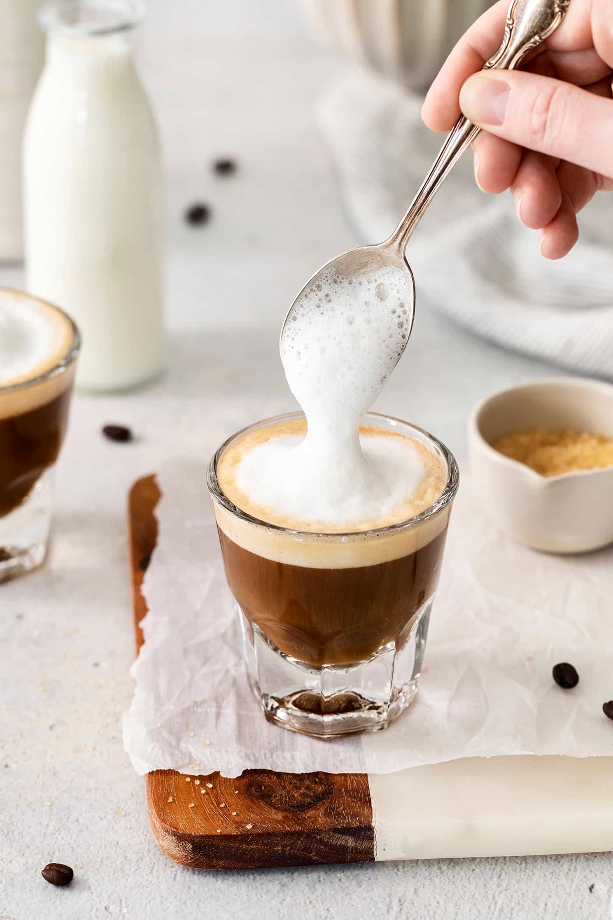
> Which of the glass rim seen at [348, 534] and the glass of coffee seen at [335, 584] is the physically bigger object?
[A] the glass of coffee [B] the glass rim
[A] the glass of coffee
> Give me the width of the glass of coffee seen at [335, 584], please.
[A] 32 millimeters [B] 134 millimeters [C] 276 millimeters [D] 65 millimeters
[D] 65 millimeters
> What's the depth of the glass rim seen at [348, 534] in this frame?
[A] 481 millimeters [B] 886 millimeters
[A] 481 millimeters
> Estimate the real-world distance between the glass rim seen at [348, 534] and the faceted glass base seen at [336, 684].
[A] 71 millimeters [B] 279 millimeters [C] 141 millimeters
[A] 71 millimeters
> check: width of the spoon bowl seen at [363, 269] < 68 millimeters?
[A] No [B] Yes
[B] Yes
> How long is the faceted glass base seen at [336, 684] in actual size?
[A] 92 millimeters [B] 55 millimeters [C] 256 millimeters [D] 153 millimeters
[B] 55 millimeters
